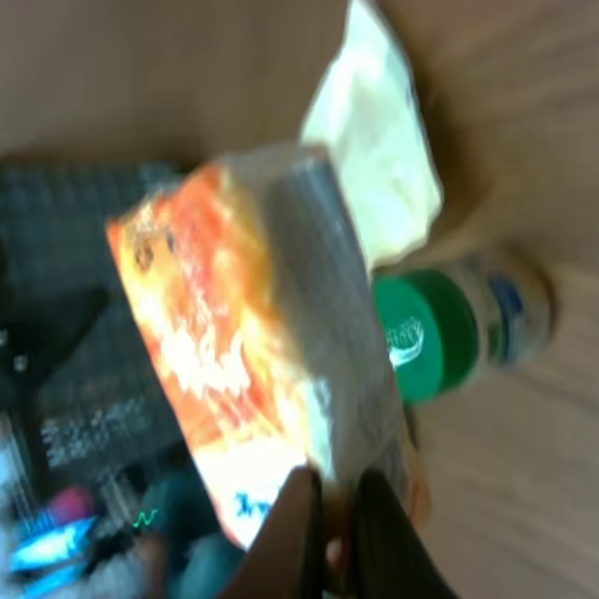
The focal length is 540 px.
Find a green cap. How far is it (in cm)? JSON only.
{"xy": [421, 305], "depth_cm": 25.7}
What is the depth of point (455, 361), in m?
0.254
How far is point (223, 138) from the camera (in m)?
0.609
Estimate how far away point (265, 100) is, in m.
0.514
